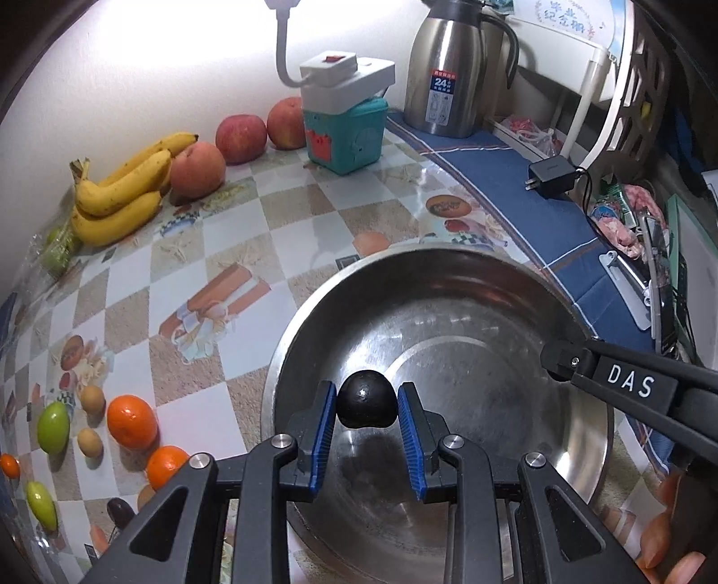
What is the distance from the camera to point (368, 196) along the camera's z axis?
267 millimetres

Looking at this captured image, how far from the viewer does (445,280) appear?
0.662 ft

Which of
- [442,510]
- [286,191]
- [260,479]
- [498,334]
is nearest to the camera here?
[260,479]

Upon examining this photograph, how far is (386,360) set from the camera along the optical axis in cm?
18.3

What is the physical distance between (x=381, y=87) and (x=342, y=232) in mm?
180

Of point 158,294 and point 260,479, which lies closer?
point 260,479

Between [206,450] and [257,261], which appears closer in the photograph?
[206,450]

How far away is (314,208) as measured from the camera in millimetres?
254

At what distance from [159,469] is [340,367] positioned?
0.137 m

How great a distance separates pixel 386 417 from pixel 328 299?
8.3 centimetres

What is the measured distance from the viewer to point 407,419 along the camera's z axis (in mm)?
95

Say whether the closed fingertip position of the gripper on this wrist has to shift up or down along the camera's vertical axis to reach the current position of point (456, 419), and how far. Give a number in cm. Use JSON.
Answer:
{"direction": "down", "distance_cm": 3.2}

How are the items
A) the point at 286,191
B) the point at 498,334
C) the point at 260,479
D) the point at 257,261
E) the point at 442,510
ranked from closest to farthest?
the point at 260,479, the point at 442,510, the point at 498,334, the point at 257,261, the point at 286,191

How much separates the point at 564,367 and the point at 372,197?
9.11 inches

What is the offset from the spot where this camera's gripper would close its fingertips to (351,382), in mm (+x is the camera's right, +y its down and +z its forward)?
(-5, -5, -8)

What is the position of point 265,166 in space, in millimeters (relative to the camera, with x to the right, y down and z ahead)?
(-126, -193, 301)

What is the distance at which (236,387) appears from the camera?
16.9cm

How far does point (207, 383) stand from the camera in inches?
6.65

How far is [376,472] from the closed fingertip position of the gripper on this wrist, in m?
0.062

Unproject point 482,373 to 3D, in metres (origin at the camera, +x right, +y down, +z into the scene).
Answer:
(0.084, 0.041, 0.180)

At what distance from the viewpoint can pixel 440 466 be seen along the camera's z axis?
70mm

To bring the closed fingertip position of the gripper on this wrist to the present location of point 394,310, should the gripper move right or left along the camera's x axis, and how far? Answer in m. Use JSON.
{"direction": "right", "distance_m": 0.022}

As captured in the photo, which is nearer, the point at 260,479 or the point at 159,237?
the point at 260,479

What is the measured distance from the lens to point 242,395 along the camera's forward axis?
0.548 ft

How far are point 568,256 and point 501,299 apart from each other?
0.143 meters

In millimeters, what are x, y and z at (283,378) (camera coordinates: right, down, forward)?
(-43, 33, 144)

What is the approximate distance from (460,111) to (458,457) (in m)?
0.470
